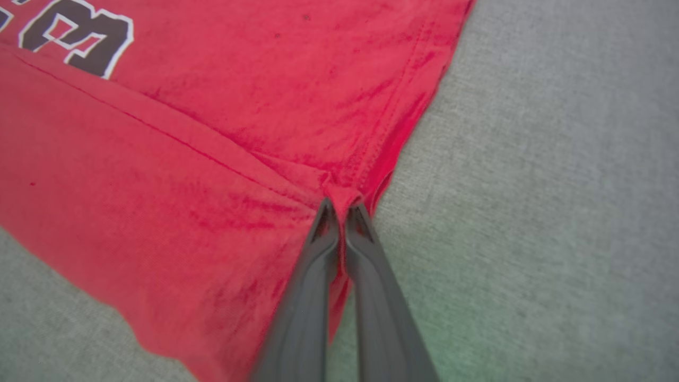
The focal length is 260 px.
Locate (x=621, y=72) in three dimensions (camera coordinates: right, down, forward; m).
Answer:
(0.149, -0.060, 0.128)

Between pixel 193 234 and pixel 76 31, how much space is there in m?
0.138

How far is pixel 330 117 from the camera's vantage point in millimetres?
115

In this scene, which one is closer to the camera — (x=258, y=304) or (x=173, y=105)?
(x=258, y=304)

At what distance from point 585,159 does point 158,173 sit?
0.603ft

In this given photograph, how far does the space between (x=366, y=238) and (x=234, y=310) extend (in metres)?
0.055

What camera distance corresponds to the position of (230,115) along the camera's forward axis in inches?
4.53

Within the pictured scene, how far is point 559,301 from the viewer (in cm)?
9.5

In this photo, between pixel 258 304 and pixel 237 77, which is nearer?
pixel 258 304

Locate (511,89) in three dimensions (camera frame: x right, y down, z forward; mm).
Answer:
(82, -46, 122)

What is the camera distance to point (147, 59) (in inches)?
4.84

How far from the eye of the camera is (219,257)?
98 millimetres

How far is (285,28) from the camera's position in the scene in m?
0.130

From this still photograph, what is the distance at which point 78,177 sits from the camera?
0.108m

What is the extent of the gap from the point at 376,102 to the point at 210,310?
0.106 metres

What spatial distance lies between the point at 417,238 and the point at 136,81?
144 mm

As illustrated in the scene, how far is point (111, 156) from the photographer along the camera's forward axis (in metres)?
0.110

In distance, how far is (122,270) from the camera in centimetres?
9.8

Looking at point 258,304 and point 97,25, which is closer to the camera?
point 258,304

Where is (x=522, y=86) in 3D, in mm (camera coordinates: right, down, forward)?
(89, -48, 123)

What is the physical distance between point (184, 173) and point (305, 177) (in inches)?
1.97
